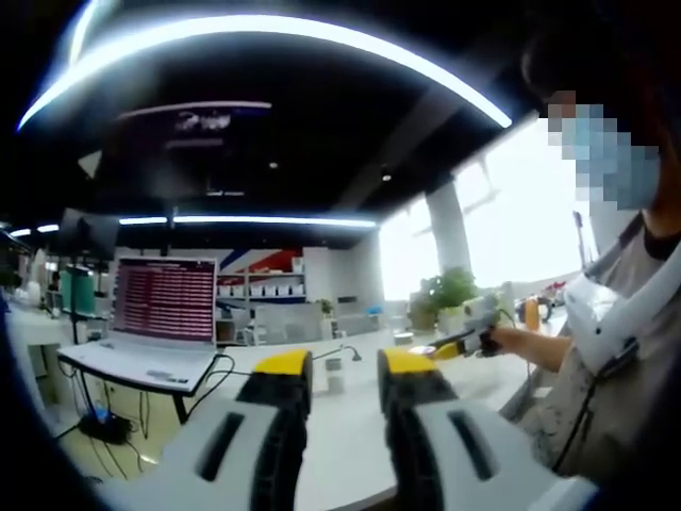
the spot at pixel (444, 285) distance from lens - 1172 millimeters
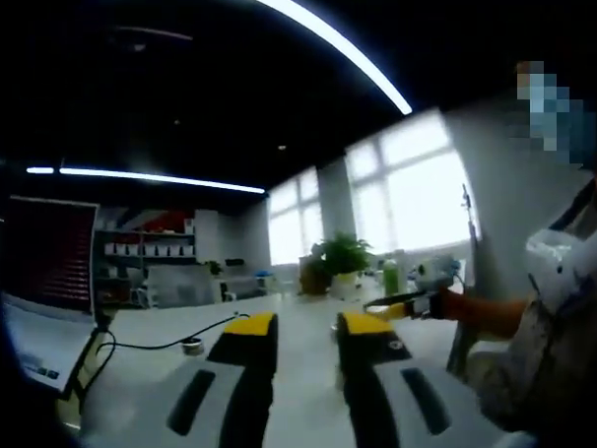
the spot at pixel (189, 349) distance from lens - 284 millimeters
